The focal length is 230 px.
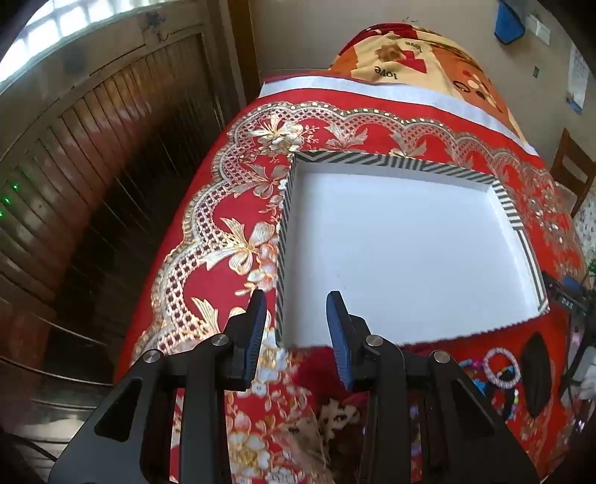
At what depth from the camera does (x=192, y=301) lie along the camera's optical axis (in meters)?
0.22

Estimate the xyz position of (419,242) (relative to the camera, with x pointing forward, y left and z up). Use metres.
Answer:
(0.236, -0.142, 0.001)

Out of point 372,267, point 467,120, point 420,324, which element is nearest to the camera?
point 420,324

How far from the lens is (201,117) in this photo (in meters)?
0.48

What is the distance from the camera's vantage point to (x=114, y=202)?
280 millimetres

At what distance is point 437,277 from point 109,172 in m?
0.47

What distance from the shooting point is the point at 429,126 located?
32.1 cm

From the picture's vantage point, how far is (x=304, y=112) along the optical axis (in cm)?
35.4

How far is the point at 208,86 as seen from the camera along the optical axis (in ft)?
1.51

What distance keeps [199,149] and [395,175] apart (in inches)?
17.83

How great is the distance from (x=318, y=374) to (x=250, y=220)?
0.607ft

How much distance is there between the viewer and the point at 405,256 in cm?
22.9

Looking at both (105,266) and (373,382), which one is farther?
(105,266)

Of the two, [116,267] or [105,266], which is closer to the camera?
[105,266]

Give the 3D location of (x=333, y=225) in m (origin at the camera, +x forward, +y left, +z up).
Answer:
(0.253, -0.043, 0.021)

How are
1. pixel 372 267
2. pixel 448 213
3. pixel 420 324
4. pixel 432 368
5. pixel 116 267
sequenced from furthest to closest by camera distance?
pixel 116 267
pixel 448 213
pixel 372 267
pixel 420 324
pixel 432 368

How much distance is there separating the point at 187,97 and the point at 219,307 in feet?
1.54

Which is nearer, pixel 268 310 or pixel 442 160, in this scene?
pixel 268 310

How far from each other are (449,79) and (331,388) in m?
0.65

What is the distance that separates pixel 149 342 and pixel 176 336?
0.04 metres

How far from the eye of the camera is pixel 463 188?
279mm

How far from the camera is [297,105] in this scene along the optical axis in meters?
0.36

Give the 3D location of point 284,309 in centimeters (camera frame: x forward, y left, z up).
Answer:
(18.7, 0.9, -5.4)
